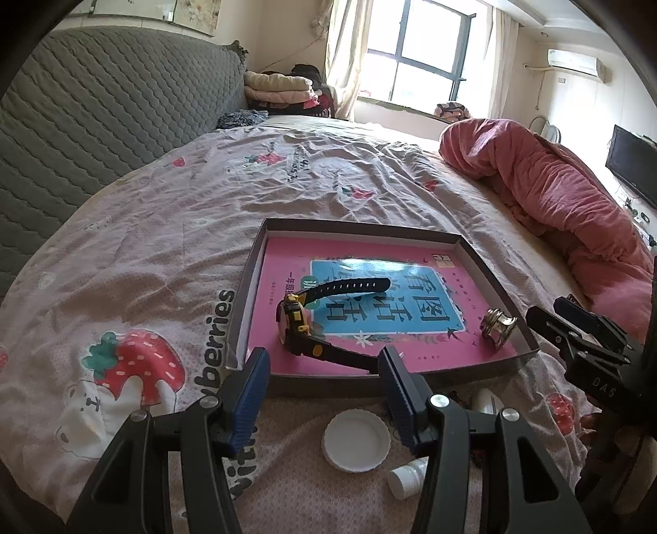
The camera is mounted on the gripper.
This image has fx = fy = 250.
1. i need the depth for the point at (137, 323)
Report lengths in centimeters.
20.8 cm
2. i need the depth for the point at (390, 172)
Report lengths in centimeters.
63.1 cm
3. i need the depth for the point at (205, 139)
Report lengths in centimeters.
66.5 cm
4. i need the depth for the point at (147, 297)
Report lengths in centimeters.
22.8 cm
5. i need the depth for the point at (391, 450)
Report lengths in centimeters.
16.3 cm
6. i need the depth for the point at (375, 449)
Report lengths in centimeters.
15.2 cm
